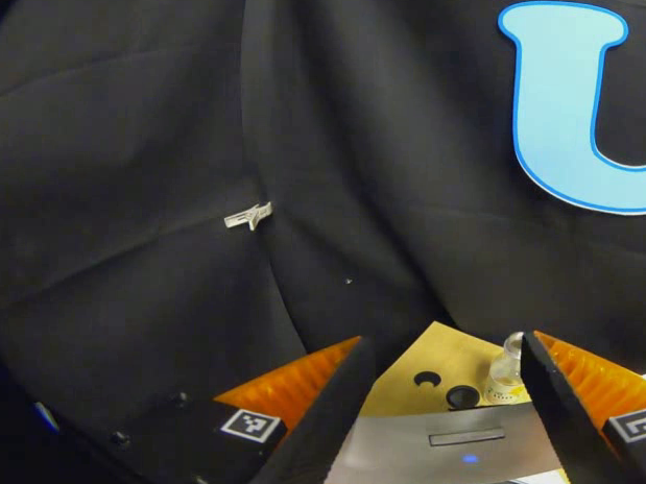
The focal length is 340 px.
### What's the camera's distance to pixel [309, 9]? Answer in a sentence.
As far as I can tell, pixel [309, 9] is 43.9 centimetres from the camera.

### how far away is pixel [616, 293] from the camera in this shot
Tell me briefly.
Measured from the camera, pixel [616, 293] is 33.4 centimetres away.

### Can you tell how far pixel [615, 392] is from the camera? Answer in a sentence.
As far as I can tell, pixel [615, 392] is 7.1 centimetres from the camera.

